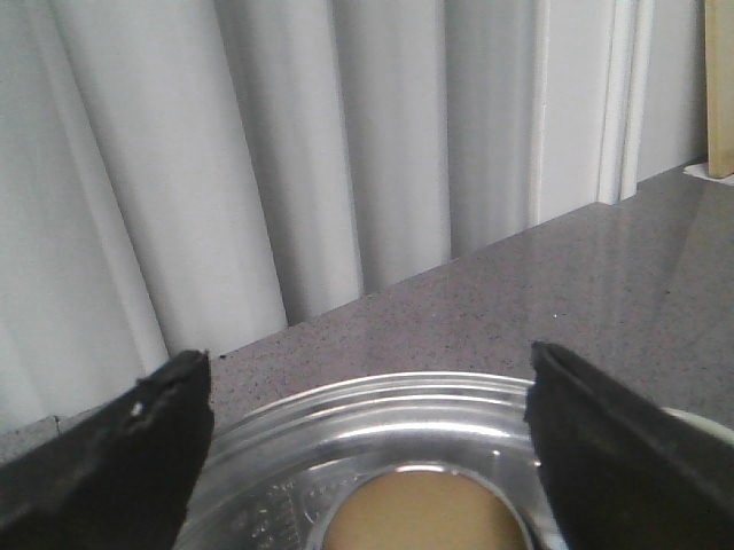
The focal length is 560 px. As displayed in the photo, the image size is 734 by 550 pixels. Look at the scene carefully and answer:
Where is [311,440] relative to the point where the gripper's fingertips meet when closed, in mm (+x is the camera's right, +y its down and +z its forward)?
(-24, 48, 129)

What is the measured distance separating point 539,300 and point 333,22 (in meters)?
0.32

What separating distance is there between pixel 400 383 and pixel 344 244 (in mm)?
295

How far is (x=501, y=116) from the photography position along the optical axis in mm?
634

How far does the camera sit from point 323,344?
0.51 metres

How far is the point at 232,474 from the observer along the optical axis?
215 millimetres

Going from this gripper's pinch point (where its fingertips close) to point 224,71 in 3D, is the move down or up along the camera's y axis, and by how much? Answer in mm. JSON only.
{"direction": "up", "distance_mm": 171}

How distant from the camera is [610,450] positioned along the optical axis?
0.08 meters

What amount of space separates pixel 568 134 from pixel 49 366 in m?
0.59

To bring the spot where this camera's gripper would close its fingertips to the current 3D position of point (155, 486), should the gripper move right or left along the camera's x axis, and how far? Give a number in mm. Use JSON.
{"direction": "left", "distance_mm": 32}

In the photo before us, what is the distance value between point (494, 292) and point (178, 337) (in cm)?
30.5

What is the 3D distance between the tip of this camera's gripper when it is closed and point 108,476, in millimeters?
55

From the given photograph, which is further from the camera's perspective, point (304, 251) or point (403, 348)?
point (304, 251)

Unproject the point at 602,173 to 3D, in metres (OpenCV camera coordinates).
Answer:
(0.304, -0.102, 0.737)

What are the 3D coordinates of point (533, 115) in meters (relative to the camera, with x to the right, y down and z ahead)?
(0.192, -0.158, 0.654)

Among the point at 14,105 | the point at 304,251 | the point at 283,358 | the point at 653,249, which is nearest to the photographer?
the point at 14,105

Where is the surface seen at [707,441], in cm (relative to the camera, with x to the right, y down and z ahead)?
(4.5, 2.5, 7.5)

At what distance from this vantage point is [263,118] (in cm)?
49.5

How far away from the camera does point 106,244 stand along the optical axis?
42.8 centimetres

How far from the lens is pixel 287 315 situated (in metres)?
0.56

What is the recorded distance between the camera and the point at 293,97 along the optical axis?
0.49 m

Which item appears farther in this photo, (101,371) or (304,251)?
(304,251)

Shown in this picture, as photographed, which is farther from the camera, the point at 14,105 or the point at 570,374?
the point at 14,105

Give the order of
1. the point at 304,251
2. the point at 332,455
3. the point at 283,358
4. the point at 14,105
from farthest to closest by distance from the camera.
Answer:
the point at 304,251, the point at 283,358, the point at 14,105, the point at 332,455

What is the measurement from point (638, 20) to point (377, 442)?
62.6 cm

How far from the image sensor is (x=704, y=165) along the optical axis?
2.801 feet

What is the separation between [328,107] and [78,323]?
0.27 meters
